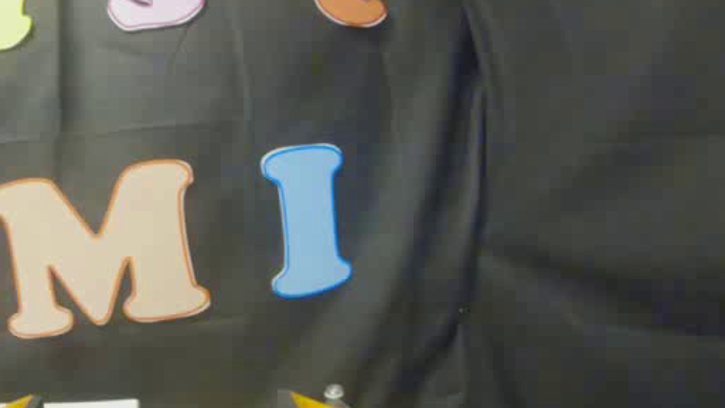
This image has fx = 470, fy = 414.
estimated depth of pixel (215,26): 77.0 centimeters
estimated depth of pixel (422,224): 93.7 centimeters
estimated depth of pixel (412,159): 92.9 centimeters
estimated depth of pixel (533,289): 89.0 centimeters
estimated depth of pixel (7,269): 58.0 centimeters
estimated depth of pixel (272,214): 80.0 centimeters
